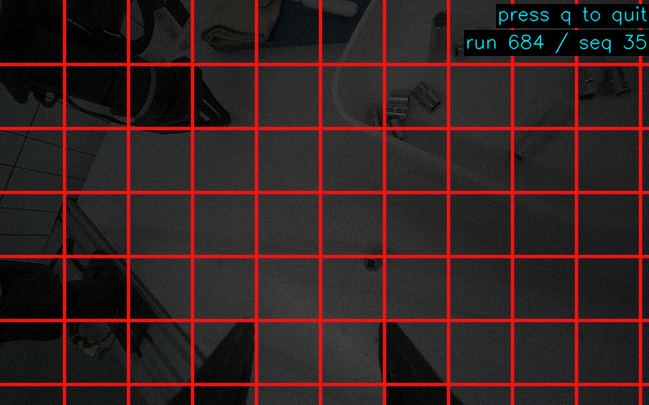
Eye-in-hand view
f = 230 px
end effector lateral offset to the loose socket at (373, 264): Right 54mm.
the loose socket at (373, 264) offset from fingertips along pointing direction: 112mm.
